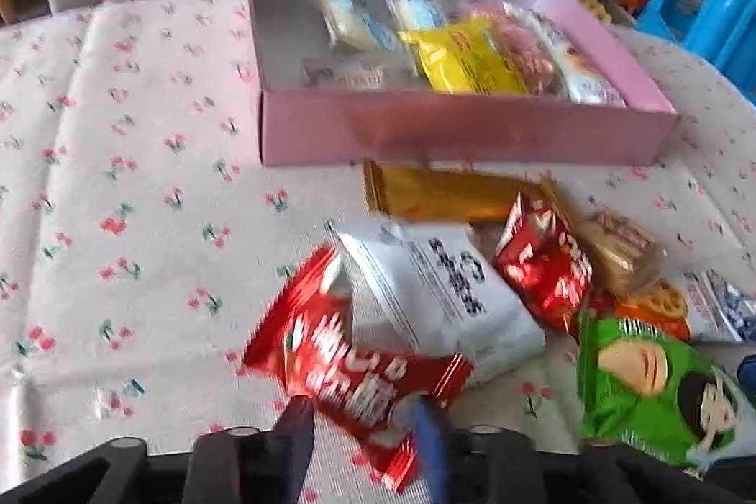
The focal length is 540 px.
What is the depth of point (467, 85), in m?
0.268
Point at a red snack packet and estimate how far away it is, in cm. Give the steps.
Location: (539, 259)
Endpoints: (514, 288), (575, 240)
Span in the image = √((575 - 514)² + (288 - 240)²) = 78 px
Physical span ≈ 3.3 cm
Depth = focal length × physical span / span in the image = 540 × 3.3 / 78 = 22.8 cm
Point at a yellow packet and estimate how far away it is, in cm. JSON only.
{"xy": [459, 57], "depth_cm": 27.2}
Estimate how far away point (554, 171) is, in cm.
28.7
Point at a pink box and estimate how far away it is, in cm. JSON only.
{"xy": [306, 126], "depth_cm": 23.3}
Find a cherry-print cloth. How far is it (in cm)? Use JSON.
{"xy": [47, 240], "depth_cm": 20.9}
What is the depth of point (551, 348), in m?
0.216
